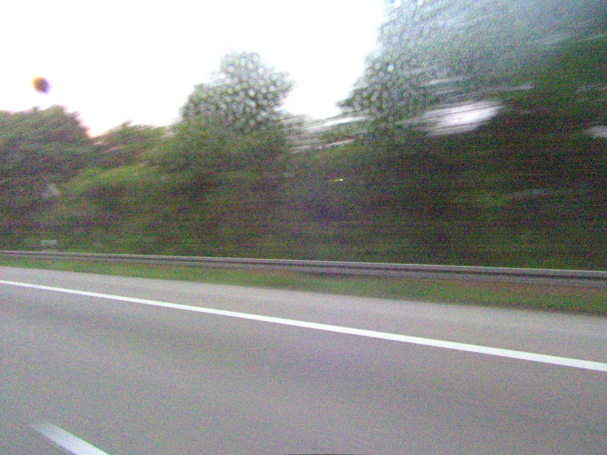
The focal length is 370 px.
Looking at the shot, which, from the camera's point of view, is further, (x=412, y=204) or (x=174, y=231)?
(x=174, y=231)

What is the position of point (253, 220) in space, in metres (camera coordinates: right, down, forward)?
(-2.20, -0.28, 16.88)

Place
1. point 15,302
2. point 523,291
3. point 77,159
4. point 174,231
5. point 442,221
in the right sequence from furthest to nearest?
1. point 77,159
2. point 174,231
3. point 442,221
4. point 523,291
5. point 15,302

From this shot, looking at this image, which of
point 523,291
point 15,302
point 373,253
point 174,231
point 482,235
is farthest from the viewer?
point 174,231

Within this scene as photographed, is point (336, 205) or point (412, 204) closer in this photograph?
point (412, 204)

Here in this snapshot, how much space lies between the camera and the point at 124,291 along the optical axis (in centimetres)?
1060

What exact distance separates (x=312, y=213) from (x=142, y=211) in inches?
438

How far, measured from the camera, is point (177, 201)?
20131 millimetres

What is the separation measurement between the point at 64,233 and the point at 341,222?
22494mm

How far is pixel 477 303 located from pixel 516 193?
5.56 meters

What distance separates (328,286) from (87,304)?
5.71 metres

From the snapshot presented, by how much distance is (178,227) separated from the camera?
1937 centimetres

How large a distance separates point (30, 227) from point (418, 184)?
1273 inches

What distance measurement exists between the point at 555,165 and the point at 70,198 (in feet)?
97.7

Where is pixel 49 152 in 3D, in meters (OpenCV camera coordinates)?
(-18.20, -5.15, 27.82)

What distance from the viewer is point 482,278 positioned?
7.76 metres

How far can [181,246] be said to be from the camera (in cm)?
1886

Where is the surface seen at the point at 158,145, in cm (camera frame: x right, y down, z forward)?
(-720, -395, 1904)

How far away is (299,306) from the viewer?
26.0 feet

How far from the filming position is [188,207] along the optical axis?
63.4 feet

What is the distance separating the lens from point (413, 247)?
12.9 metres

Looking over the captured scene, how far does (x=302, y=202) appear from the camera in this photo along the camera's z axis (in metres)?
15.8
